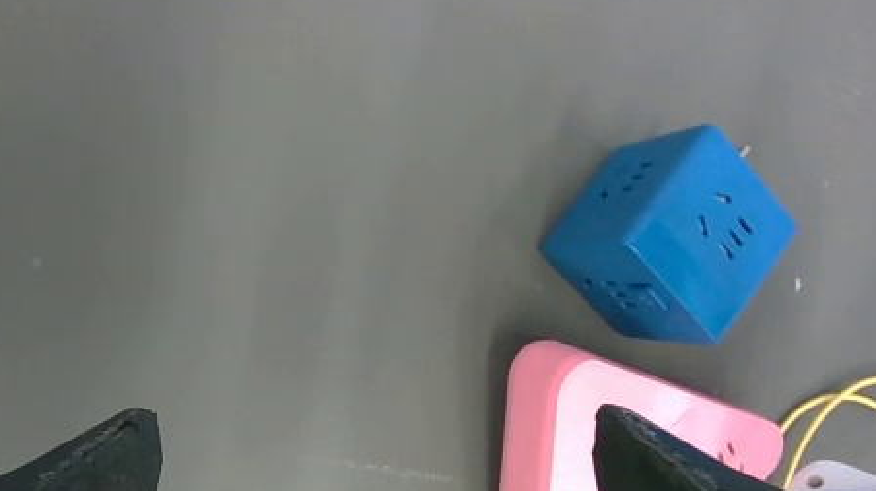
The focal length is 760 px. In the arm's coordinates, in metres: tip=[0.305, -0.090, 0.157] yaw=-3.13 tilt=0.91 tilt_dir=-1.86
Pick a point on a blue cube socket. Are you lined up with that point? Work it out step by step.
Blue cube socket: at (676, 231)
Going straight down, the gripper lands at: (246, 377)
Error right in the image ≈ 0.143 m
Error up in the image ≈ 0.051 m
Image right, in the arm's axes = (cos(yaw), sin(yaw)) = (cos(-3.13), sin(-3.13)) = (-1.000, -0.012)
Image up, in the arm's axes = (-sin(yaw), cos(yaw)) = (0.012, -1.000)
Move = error right × image right + error up × image up = 0.143 × (-1.000, -0.012) + 0.051 × (0.012, -1.000) = (-0.142, -0.053) m
Goal = tip + move = (0.305, -0.090) + (-0.142, -0.053) = (0.163, -0.143) m
Length of the move = √((-0.142)² + (-0.053)²) = 0.152 m
Lined up (within 0.02 m)? 0.152 ≥ 0.02, so no
